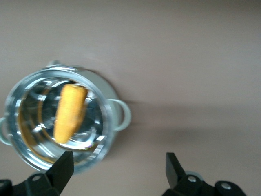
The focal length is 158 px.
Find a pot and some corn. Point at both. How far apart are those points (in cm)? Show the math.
Pot: at (109, 123), depth ≈ 32.8 cm
Corn: at (70, 111), depth ≈ 36.8 cm
Offset across the image ≈ 9.9 cm
Depth offset = 36.8 - 32.8 = 4.0 cm
Distance = sqrt(offset across the image^2 + depth offset^2) = sqrt(9.9^2 + 4.0^2) = 10.7 cm
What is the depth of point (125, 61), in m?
0.441
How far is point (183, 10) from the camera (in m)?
0.416
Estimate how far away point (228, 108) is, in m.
0.442
